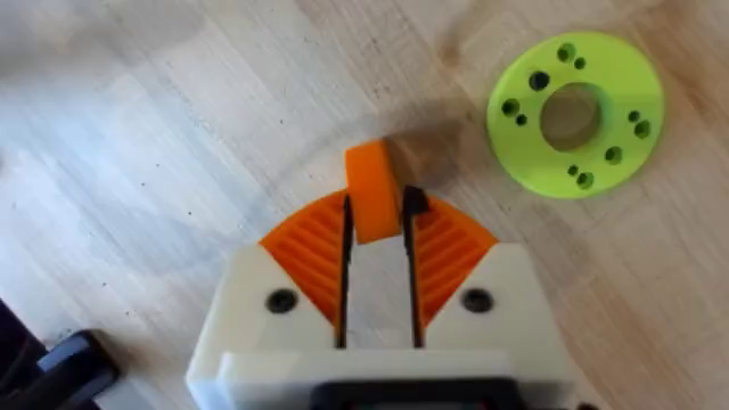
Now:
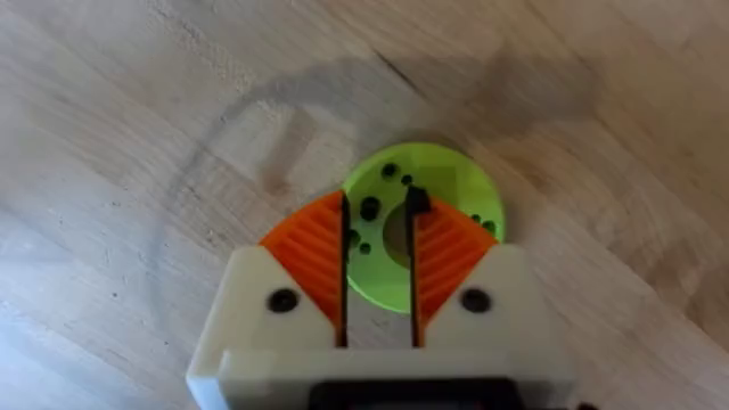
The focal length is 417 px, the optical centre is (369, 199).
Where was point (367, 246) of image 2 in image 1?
[524, 118]
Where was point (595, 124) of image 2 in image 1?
out of view
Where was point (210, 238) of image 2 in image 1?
[376, 89]
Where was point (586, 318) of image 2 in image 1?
[711, 255]
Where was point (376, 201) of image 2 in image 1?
[547, 75]
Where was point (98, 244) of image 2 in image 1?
[282, 72]
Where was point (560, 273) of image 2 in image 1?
[697, 203]
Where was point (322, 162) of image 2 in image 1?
[496, 40]
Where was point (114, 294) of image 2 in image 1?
[282, 120]
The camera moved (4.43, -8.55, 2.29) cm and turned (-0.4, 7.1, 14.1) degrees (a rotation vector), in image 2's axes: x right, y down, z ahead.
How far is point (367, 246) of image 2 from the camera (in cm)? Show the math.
Match in image 1: (524, 118)
Lens distortion: small
Without the rotation = (524, 118) rotated by (0.4, -7.1, -14.1) degrees = (445, 90)
Shift in y = 90 - 246 = -156 px
Pixels from centre = 90 - 199 = -109 px
Depth = (focal length × move down - pixels from centre × move ahead) / shift = (417 × (-8.55) - (-109) × 2.29) / (-156) = (-3565.35 - (-249.61)) / (-156) = -3315.74 / (-156) = 21.3 cm
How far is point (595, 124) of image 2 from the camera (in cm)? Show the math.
Match in image 1: out of view, so can't triangulate
Estimated depth ≈ 22.8 cm
